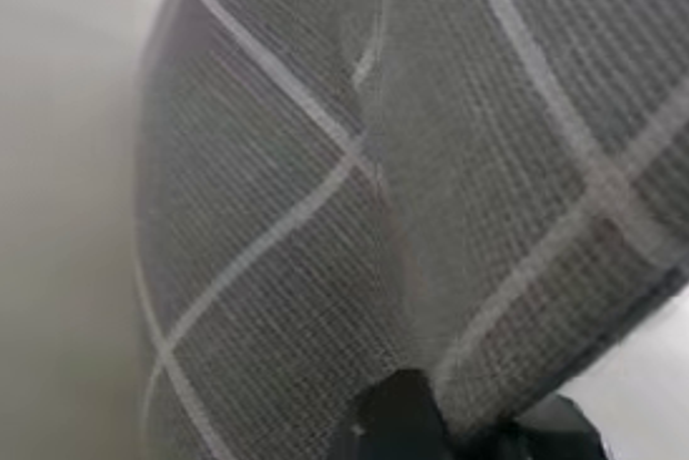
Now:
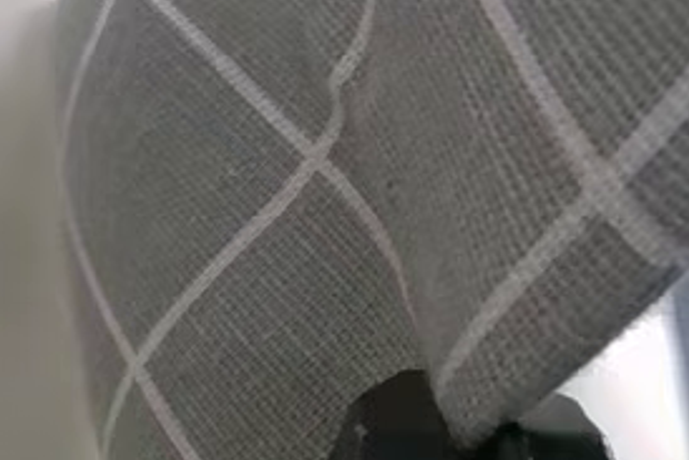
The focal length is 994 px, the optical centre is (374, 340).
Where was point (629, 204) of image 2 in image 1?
moved
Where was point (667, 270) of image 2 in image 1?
on the gripper
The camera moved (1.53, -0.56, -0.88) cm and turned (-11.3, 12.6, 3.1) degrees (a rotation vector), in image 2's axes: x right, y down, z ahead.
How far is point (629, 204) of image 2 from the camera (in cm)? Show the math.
Match in image 1: it moved, so can't triangulate
Estimated depth ≈ 6.9 cm
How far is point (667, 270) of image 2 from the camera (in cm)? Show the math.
Match in image 1: it moves with the camera, so can't triangulate
Estimated depth ≈ 7.0 cm
